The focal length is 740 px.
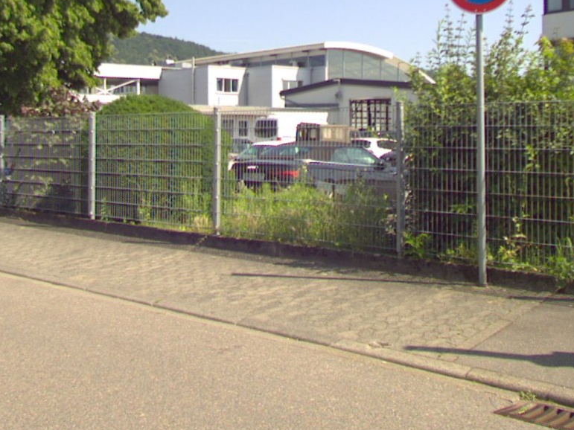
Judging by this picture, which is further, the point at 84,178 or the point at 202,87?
the point at 202,87

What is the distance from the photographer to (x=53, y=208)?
39.0 feet

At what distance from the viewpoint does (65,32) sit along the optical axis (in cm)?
1614

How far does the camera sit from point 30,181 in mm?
11742

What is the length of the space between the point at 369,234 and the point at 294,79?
68291mm

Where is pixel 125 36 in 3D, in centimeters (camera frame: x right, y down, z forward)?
(-449, -477, 1992)

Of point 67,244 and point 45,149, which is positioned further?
point 45,149

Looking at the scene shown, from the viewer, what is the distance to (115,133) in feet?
35.1

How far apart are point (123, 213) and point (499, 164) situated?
5.62 metres

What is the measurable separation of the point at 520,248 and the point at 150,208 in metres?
5.41

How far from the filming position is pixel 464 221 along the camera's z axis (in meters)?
7.25

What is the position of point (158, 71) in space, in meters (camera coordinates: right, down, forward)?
(-13.78, -14.95, 77.59)

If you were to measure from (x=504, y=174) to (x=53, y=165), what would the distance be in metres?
7.63

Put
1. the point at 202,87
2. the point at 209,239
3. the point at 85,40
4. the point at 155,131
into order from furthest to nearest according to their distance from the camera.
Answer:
the point at 202,87 > the point at 85,40 > the point at 155,131 > the point at 209,239

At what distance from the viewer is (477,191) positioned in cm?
735

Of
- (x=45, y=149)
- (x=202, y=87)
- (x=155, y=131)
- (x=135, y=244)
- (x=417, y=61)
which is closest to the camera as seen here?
(x=417, y=61)

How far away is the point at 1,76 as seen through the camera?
1441 centimetres

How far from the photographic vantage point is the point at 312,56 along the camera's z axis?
7587cm

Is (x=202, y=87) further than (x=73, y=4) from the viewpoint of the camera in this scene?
Yes

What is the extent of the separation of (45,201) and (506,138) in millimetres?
7829

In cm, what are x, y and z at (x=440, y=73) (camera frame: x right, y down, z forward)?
(174, -158, 854)

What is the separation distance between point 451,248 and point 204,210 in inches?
129

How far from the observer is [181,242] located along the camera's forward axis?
924 centimetres
